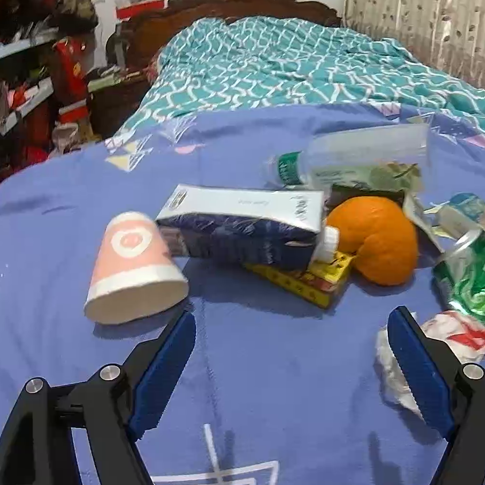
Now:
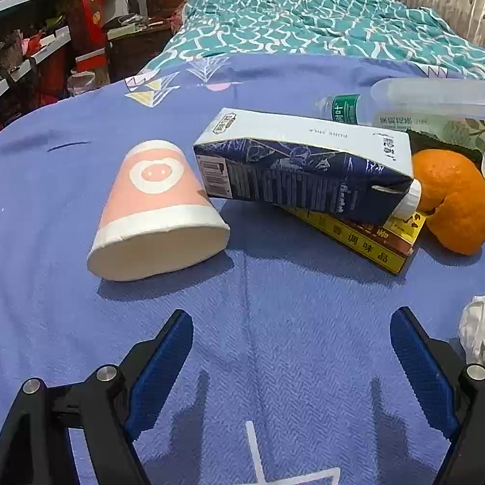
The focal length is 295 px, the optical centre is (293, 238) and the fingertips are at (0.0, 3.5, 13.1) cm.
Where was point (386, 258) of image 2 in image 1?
[315, 296]
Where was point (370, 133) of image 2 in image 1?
[288, 197]
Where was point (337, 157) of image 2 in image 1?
[258, 222]
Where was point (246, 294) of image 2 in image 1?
[204, 330]
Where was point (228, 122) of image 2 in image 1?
[181, 199]
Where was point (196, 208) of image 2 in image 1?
[161, 267]
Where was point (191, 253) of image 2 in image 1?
[161, 301]
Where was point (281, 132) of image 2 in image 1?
[218, 205]
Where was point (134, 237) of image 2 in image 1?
[117, 291]
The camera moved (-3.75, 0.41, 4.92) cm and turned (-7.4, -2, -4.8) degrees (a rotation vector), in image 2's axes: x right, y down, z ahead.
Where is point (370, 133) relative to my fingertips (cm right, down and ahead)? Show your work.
In image 1: (288, 197)
Lens distortion: too large to triangulate
Depth by eye ≈ 15.9 cm
Right of the camera ≈ 4.4 cm
Down from the camera ≈ -6.1 cm
Offset = (right, down, depth) − fingertips = (4.4, -6.1, 15.9) − (0.0, 3.5, 13.1) = (4.4, -9.6, 2.8) cm
Between the fingers? no
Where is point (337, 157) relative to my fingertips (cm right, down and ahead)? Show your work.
In image 1: (258, 222)
Lens distortion: small
With the camera's turn undone = (258, 222) rotated by (7.4, 2, 4.8) degrees = (271, 181)
Disparity in x = 271 − 337 = -66 px
Pixels from centre = 271 − 293 = -22 px
Depth = (focal length × move right − pixels from centre × move ahead) / disparity = (295 × (-3.75) − (-22) × 4.92) / (-66) = (-1106.25 − (-108.24)) / (-66) = -998.01 / (-66) = 15.1 cm
Right of the camera = (x − centre x) × depth / focal length = (337 − 293) × 15.1 / 295 = 2.3 cm
Down from the camera = (y − centre y) × depth / focal length = (157 − 238) × 15.1 / 295 = -4.1 cm
Offset = (right, down, depth) − fingertips = (2.3, -4.1, 15.1) − (0.0, 3.5, 13.1) = (2.3, -7.6, 2.0) cm
Between the fingers? no
